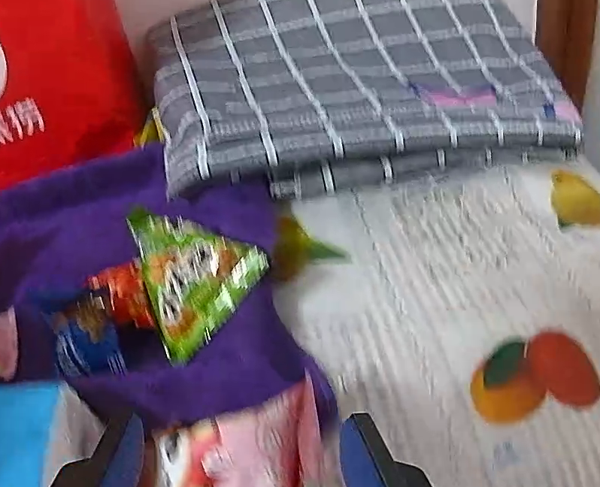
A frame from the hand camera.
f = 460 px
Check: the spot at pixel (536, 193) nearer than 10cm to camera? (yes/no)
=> no
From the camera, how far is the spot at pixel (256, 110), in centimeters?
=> It's 31.5cm away.
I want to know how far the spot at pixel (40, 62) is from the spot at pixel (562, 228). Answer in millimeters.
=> I get 397mm.
